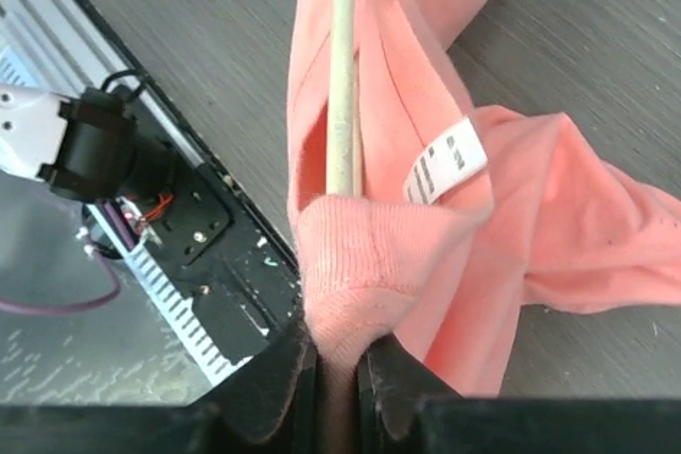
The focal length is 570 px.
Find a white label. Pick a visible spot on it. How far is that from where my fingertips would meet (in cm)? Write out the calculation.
Where the fingertips would meet: at (337, 313), depth ≈ 14.9 cm
White label: at (455, 156), depth ≈ 16.8 cm
Forward = object depth - fingertip depth = 16.8 - 14.9 = 1.9 cm
Right of the fingertips ≈ 3.5 cm
Down from the fingertips ≈ -4.4 cm
Distance = √(forward² + right² + down²) = √(1.9² + 3.5² + (-4.4)²) = 5.9 cm
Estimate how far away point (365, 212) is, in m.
0.117
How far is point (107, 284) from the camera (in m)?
0.567
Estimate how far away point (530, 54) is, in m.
0.461
